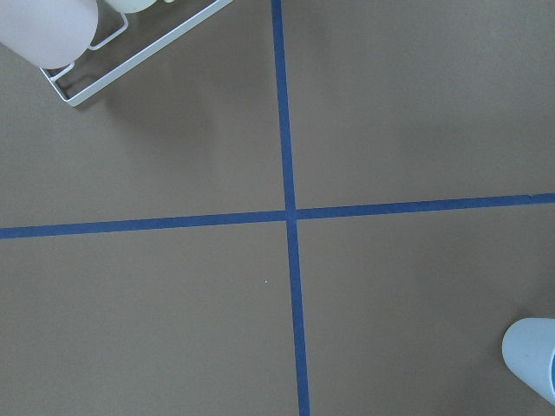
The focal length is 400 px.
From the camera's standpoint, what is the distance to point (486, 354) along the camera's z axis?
381 mm

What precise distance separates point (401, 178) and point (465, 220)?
0.073 m

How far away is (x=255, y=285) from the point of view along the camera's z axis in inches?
15.11

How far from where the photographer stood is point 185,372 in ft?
1.238

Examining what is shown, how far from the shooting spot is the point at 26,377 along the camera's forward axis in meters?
0.376

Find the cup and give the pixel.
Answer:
(531, 357)

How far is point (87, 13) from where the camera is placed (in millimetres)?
300

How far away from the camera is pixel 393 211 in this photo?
39.0 centimetres

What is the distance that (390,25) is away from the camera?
40.6cm

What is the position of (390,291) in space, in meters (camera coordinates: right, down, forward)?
(0.107, 0.078, 0.384)

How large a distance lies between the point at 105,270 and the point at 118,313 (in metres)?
0.042

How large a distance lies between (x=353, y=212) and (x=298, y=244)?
6.1cm

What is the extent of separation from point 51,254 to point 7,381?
4.93 inches

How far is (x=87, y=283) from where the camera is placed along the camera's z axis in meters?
0.383

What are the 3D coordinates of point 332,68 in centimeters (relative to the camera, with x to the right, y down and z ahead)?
(5.4, -14.2, 40.1)
